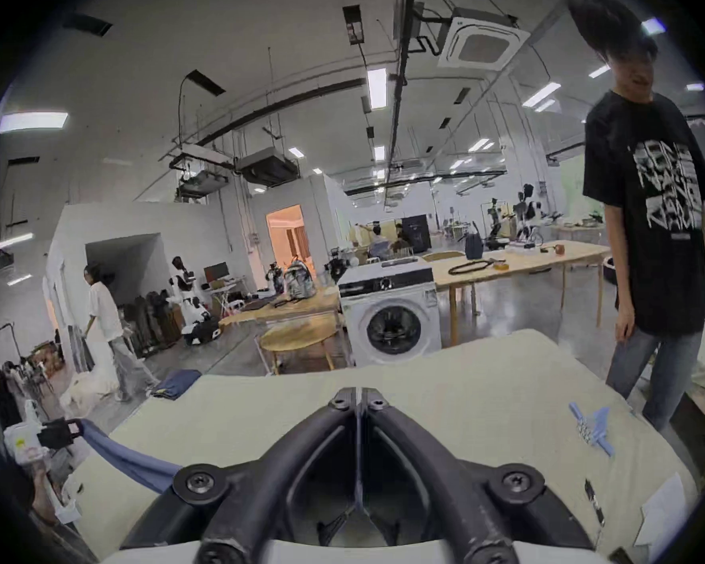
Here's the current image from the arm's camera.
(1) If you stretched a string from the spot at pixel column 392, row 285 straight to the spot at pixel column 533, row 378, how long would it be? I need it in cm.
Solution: 92.5 cm
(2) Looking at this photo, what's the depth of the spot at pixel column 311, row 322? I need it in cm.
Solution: 195.8 cm
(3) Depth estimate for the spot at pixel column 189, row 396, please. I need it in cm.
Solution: 80.0 cm
